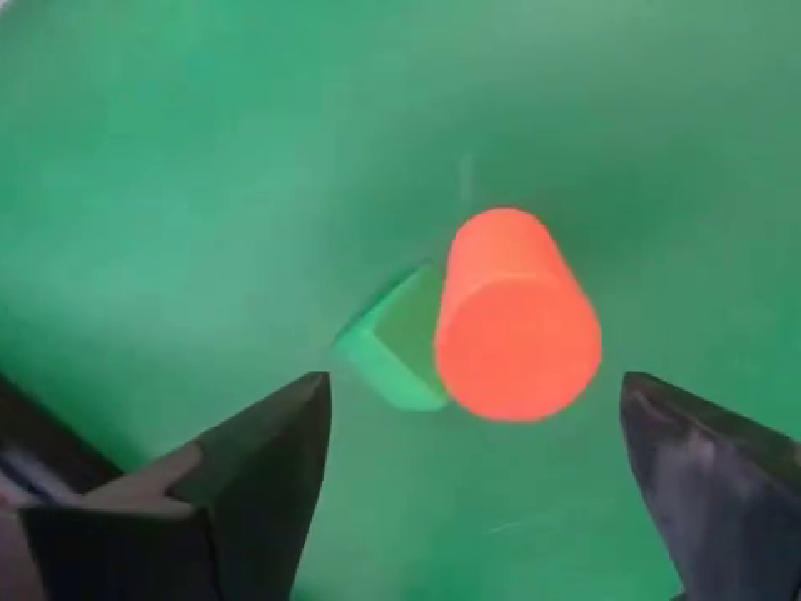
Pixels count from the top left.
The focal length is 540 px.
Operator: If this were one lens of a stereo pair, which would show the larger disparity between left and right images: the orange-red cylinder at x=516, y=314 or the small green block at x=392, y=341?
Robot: the orange-red cylinder
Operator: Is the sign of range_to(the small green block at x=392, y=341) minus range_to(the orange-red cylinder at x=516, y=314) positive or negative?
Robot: positive
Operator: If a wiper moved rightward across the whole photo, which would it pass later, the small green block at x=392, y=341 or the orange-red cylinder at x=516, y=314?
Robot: the orange-red cylinder
